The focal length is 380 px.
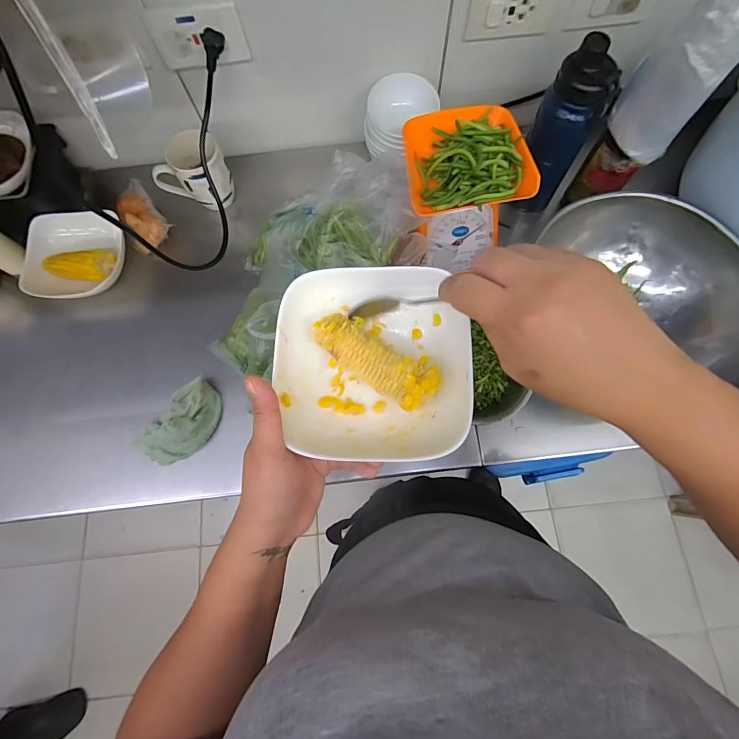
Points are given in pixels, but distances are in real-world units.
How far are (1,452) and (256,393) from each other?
1.793 feet

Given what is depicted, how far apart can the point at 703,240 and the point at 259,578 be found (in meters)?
0.675

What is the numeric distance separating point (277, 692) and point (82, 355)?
617 mm

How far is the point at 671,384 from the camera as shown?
0.198 meters

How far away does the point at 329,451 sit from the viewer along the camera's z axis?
28.6cm

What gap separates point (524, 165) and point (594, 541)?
4.149 ft

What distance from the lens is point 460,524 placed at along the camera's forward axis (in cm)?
35.4

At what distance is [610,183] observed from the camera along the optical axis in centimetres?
56.0

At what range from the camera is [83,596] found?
1.321 m

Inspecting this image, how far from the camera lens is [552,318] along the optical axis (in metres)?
0.183

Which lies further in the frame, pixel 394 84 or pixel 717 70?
pixel 394 84

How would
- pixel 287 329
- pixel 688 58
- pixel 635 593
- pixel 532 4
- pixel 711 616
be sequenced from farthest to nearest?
pixel 635 593 → pixel 711 616 → pixel 532 4 → pixel 688 58 → pixel 287 329

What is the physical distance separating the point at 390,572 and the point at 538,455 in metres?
0.347

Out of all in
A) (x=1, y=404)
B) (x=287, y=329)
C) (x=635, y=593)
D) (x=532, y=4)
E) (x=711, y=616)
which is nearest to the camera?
(x=287, y=329)

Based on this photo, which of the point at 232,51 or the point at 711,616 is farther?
the point at 711,616

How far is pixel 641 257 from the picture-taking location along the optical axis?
1.889ft

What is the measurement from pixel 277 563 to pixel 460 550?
0.486ft

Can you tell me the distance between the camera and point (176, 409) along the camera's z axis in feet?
1.787

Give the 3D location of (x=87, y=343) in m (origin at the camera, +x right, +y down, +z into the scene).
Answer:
(-0.457, -0.042, 0.626)

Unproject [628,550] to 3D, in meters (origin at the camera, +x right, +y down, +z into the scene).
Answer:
(0.975, 0.679, 1.426)

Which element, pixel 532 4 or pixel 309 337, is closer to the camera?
pixel 309 337

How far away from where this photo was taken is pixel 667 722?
164mm

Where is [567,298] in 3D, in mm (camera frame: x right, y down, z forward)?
(97, -35, 185)
